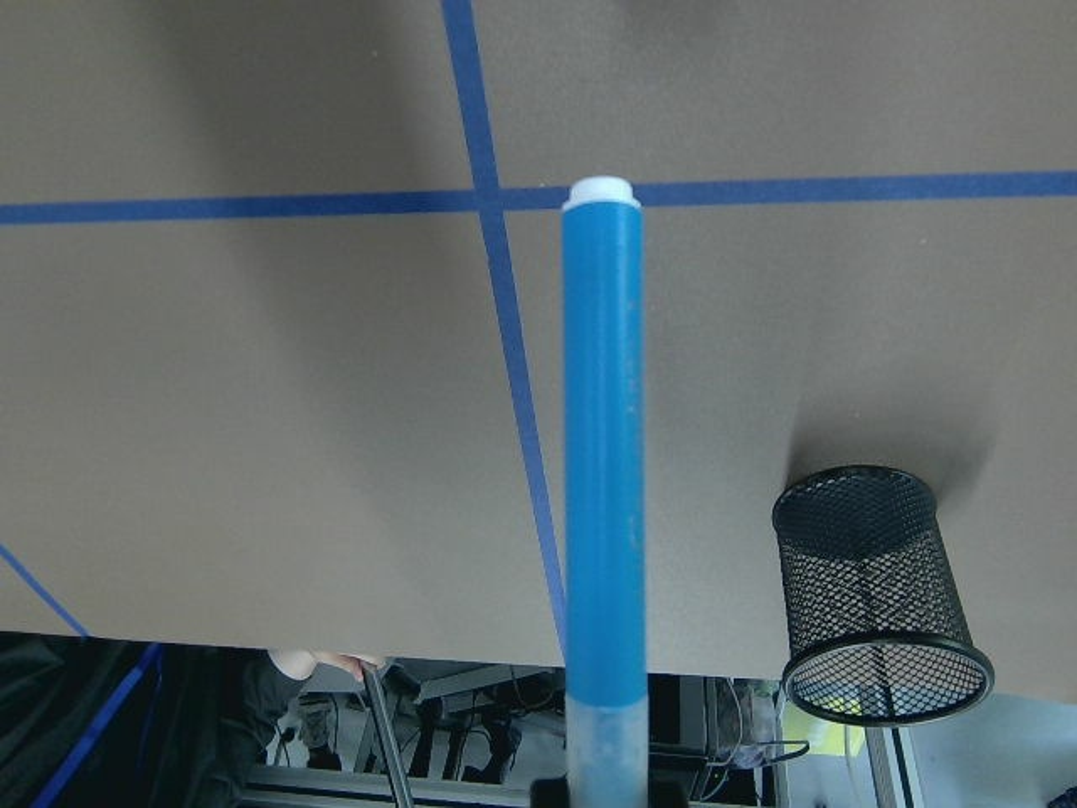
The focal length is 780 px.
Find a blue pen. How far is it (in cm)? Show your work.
Location: (603, 219)
Edge pixels: (568, 492), (642, 492)
Apparent size = 642 - 568 = 74 px
True size ~ 1.2 cm
Distance = focal length * true size / apparent size = 780 * 1.2 / 74 = 12.6 cm
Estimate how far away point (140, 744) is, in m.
0.914
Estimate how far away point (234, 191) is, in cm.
31.9
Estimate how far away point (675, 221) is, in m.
0.305
